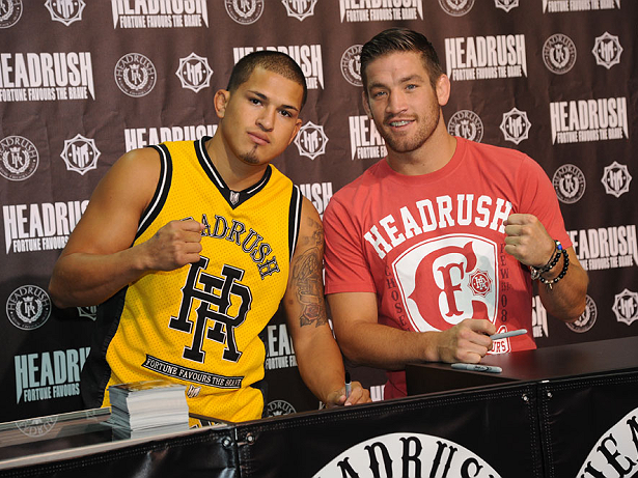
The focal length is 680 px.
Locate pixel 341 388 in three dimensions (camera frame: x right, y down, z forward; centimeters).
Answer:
(8, 49, 225)

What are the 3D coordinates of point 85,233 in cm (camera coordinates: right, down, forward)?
(-76, -2, 224)

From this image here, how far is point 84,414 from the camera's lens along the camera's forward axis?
164 cm

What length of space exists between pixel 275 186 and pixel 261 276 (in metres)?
0.37

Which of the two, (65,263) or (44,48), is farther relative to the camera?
(44,48)

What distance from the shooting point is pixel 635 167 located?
3562 mm

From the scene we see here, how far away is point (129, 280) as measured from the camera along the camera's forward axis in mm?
2090

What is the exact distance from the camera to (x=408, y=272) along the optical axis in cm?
237

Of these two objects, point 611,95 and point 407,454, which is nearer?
point 407,454

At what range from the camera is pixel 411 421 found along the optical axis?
144 centimetres

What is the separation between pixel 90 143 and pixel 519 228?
1953 mm

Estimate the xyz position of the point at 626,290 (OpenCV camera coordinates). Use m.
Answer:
(1.59, 0.27, 3.53)

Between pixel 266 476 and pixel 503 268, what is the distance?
131cm

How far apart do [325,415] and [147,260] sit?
2.65ft

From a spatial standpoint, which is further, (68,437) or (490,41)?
(490,41)

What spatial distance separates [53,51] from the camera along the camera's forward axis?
300 cm

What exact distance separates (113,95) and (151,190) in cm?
94

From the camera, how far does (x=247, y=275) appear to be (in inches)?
93.4

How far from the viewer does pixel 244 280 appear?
237 cm

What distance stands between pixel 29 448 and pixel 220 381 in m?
1.01

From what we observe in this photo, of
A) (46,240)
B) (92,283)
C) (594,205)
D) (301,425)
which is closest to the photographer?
(301,425)

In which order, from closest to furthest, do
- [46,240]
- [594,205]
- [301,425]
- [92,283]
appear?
[301,425]
[92,283]
[46,240]
[594,205]

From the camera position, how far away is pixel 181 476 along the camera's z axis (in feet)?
4.38
